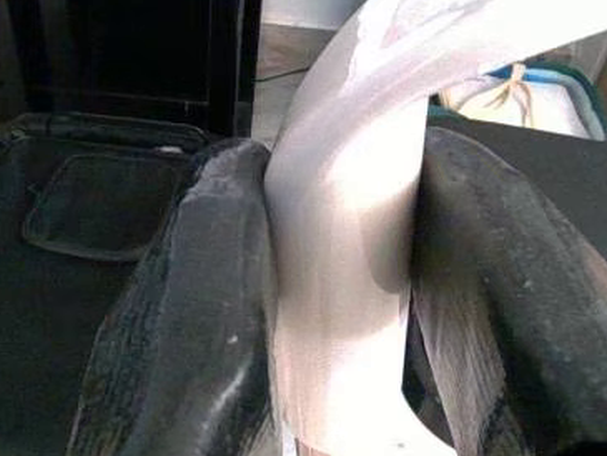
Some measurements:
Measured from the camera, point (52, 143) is 84.3 centimetres away.
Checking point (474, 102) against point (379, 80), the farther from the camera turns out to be point (474, 102).
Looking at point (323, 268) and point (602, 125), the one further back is point (602, 125).
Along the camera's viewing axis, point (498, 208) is 7.0 centimetres out.
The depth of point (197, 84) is 99.0 centimetres.
